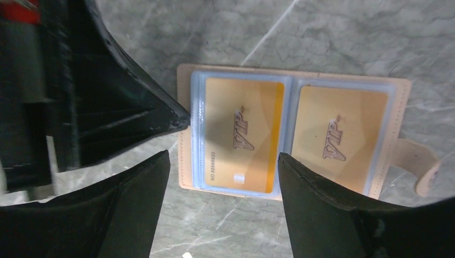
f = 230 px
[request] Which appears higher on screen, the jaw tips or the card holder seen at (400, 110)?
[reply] The card holder seen at (400, 110) is higher in the image.
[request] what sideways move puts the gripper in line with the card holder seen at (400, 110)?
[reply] For the fingers to line up with the card holder seen at (400, 110), the hand should shift 4.8 inches right.
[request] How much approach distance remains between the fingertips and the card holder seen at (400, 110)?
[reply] The approach depth from the fingertips to the card holder seen at (400, 110) is about 1.1 inches.
